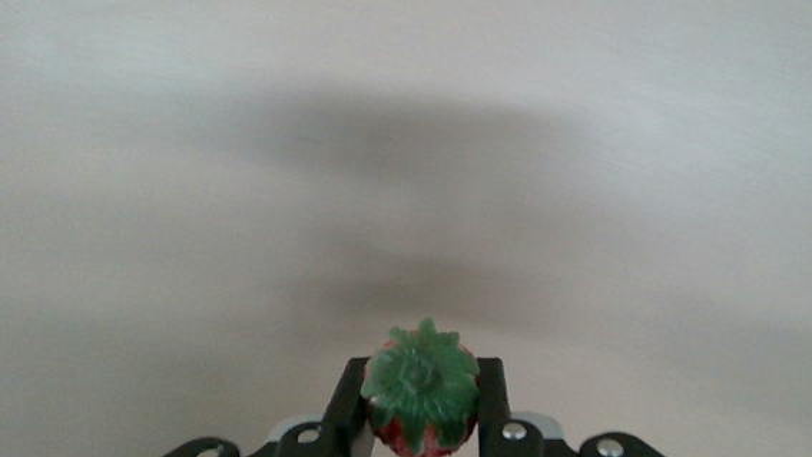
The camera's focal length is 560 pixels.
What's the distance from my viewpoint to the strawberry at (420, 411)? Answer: 5.1 inches.
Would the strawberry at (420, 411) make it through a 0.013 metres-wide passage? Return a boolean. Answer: False
